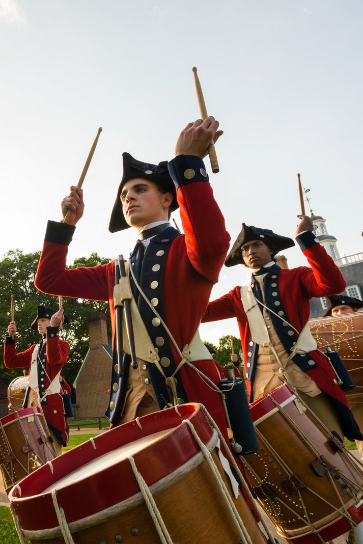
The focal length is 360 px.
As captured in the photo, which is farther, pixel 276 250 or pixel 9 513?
pixel 9 513

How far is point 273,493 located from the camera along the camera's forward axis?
2.69 meters

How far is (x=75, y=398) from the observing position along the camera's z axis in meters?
35.2

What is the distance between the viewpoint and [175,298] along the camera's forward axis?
199 centimetres

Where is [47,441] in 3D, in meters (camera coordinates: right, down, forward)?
(-2.16, 2.74, 5.82)

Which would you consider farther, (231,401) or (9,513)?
(9,513)

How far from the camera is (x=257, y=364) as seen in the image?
3854 mm

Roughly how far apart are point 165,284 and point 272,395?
1.44 m

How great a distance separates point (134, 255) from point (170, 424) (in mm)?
1150

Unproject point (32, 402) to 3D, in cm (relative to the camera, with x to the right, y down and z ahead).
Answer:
(-301, 262, 728)

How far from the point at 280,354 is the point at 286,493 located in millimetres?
1309

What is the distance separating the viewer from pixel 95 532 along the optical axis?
103 centimetres

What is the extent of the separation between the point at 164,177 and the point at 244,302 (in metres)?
2.13

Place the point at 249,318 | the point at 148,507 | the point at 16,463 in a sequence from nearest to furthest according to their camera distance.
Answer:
the point at 148,507 → the point at 249,318 → the point at 16,463

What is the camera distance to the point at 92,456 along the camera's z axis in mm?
1500

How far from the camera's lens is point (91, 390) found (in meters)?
30.6

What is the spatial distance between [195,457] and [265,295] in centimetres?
298

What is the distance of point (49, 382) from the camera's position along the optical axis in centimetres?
683

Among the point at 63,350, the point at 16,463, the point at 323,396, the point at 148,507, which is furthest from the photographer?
the point at 63,350

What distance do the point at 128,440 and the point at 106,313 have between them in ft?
114

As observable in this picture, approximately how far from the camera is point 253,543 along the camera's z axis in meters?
1.27

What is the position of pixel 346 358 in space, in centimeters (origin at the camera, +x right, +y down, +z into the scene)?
(230, 121, 502)

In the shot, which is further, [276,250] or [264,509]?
[276,250]
